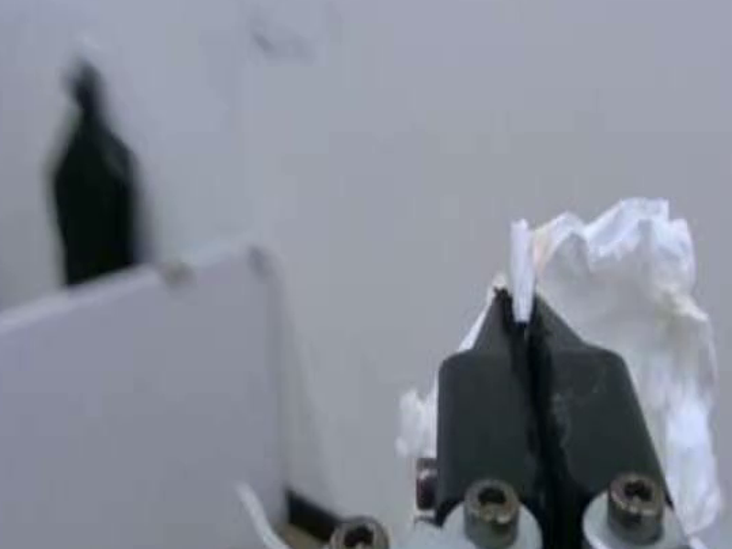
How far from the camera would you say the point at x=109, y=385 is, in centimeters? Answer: 96.1 cm
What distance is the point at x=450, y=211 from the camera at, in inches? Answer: 36.2 in
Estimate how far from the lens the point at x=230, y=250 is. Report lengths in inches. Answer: 43.4 in
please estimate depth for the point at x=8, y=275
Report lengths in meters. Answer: 1.942 m
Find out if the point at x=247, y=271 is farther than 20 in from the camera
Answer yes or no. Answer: Yes
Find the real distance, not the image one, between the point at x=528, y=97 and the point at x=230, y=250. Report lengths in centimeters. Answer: 52.4 cm
